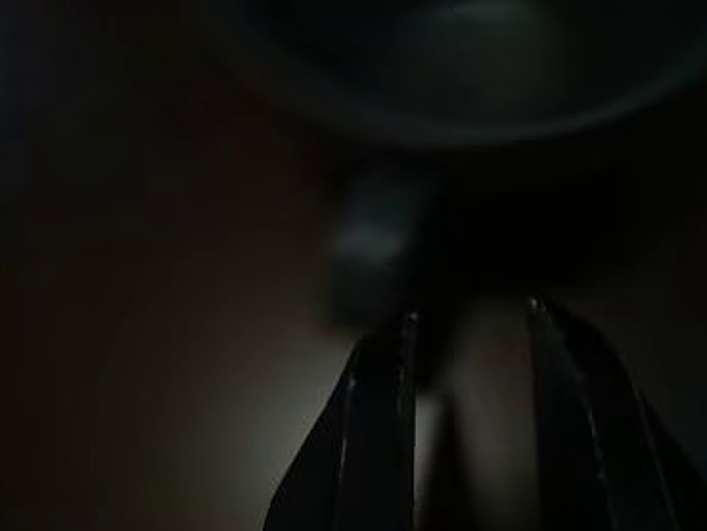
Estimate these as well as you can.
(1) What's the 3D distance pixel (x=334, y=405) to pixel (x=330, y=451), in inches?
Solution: ~0.3 inches
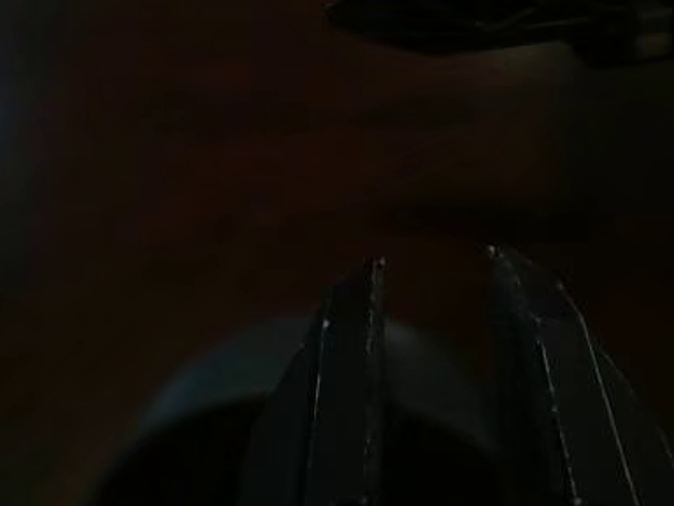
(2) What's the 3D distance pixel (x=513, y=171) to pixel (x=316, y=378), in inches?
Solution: ~7.0 inches
